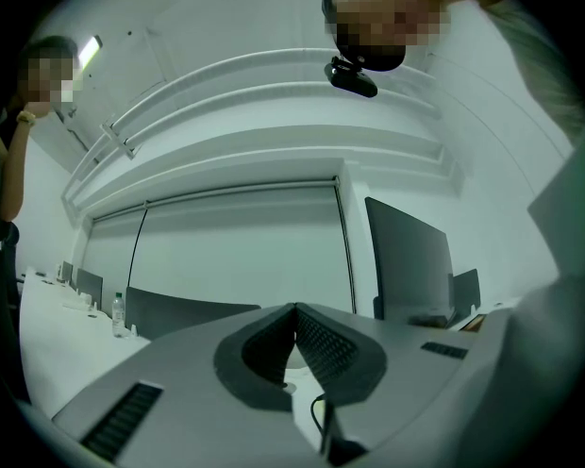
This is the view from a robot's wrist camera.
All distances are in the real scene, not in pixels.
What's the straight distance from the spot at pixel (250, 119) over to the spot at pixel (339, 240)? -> 995 millimetres
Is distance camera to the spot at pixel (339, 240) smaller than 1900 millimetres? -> Yes
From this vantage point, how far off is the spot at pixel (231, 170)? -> 825 millimetres
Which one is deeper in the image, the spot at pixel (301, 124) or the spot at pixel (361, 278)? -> The spot at pixel (301, 124)
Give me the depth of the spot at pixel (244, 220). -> 880 millimetres
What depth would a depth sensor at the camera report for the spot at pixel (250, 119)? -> 802 millimetres
